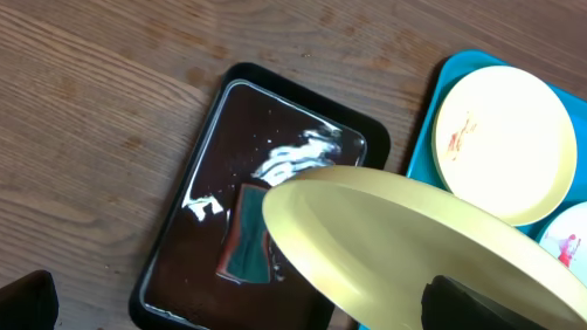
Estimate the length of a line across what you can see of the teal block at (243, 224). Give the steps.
Real span ≈ 10.1 cm
Opposite edges: (243, 184), (243, 282)
Span in pixels = 282 - 184 = 98 px
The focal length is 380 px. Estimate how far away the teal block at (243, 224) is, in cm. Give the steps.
Distance = focal length * real span / span in pixels = 380 * 10.1 / 98 = 39.2 cm
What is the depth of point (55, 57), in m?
0.383
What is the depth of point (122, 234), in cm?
37.9
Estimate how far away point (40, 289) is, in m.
0.088
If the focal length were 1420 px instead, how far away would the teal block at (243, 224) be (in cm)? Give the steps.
Distance = focal length * real span / span in pixels = 1420 * 10.1 / 98 = 146.3 cm
